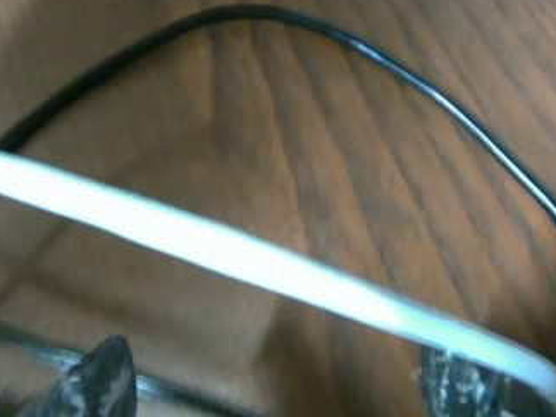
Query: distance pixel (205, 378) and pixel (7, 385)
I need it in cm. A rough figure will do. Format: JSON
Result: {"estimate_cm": 5}
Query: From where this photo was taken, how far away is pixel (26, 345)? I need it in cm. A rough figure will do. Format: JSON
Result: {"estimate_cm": 14}
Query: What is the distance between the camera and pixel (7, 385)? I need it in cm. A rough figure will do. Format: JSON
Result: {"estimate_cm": 14}
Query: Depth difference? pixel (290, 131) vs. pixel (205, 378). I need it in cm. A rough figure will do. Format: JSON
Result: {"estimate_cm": 2}
